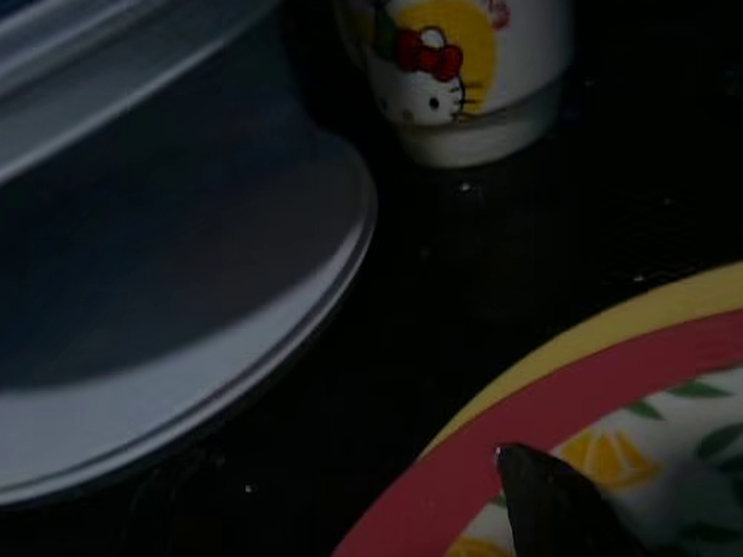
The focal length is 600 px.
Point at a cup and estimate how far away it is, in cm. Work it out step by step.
Position in the image: (462, 73)
Edges: (370, 83), (560, 83)
Size in pixels = 560 − 370 = 190 px
Actual size ≈ 6.7 cm
Depth = focal length × actual size / size in pixels = 600 × 6.7 / 190 = 21.2 cm
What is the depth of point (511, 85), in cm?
20.4
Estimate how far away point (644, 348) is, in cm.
10.7
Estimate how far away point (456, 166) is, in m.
0.225
